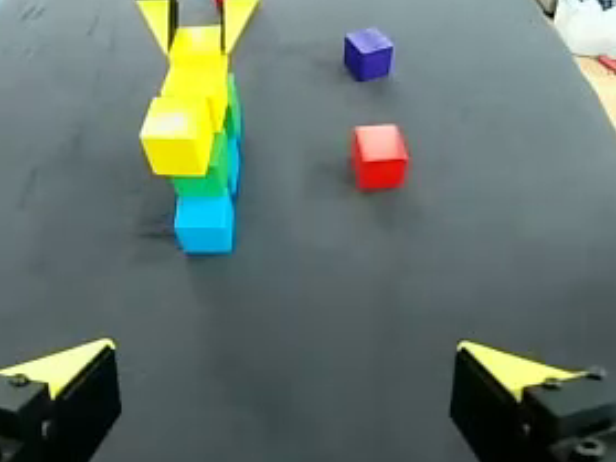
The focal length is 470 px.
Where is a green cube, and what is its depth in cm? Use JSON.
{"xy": [206, 186], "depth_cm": 26.5}
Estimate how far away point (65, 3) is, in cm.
49.5
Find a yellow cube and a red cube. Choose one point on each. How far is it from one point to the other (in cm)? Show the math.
Yellow cube: pixel (177, 135), depth ≈ 22.7 cm
Red cube: pixel (378, 147), depth ≈ 29.5 cm
Difference across the image ≈ 11.4 cm
Depth difference = 29.5 − 22.7 = 6.8 cm
Straight-line distance = √(difference across the image² + depth difference²) = √(11.4² + 6.8²) = 13.3 cm
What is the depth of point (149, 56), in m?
0.413
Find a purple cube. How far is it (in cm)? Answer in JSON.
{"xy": [367, 47], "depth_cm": 36.0}
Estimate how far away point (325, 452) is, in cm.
21.1
